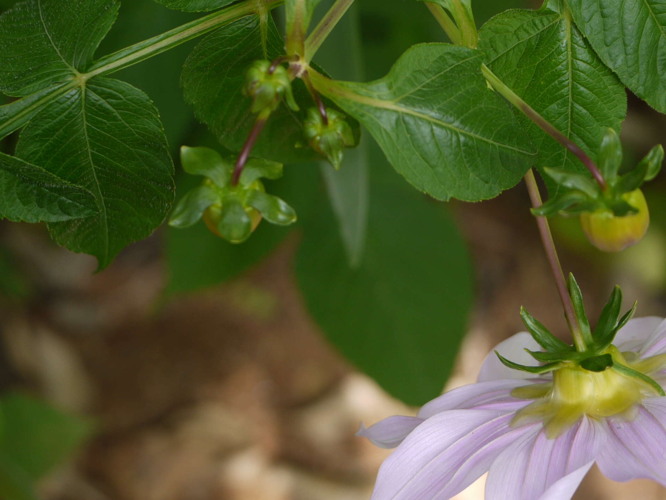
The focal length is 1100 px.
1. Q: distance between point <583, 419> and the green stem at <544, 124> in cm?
8.1
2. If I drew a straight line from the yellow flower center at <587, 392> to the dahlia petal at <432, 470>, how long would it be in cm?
4.7
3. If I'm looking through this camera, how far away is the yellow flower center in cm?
29.3
